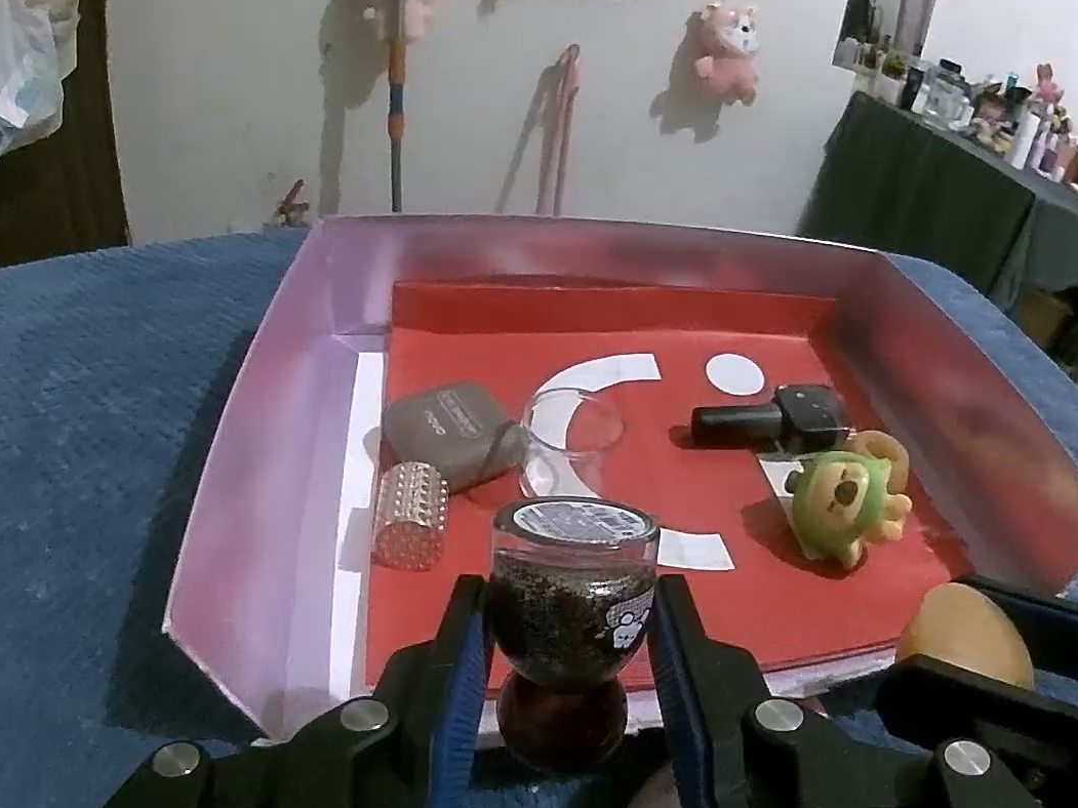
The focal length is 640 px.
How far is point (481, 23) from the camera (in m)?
1.146
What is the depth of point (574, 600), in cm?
10.3
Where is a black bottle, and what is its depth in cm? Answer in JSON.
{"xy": [768, 419], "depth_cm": 28.5}
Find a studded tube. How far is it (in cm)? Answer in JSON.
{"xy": [411, 515], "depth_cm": 20.4}
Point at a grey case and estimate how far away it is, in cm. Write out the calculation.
Location: (450, 435)
Opposite edges: (390, 458), (511, 419)
Size in pixels = √((511 − 390)² + (458 − 419)²) = 127 px
Physical size ≈ 5.2 cm
Depth = focal length × physical size / size in pixels = 640 × 5.2 / 127 = 26.2 cm
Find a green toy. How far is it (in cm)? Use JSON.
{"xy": [840, 507], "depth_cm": 22.8}
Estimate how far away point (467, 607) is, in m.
0.105
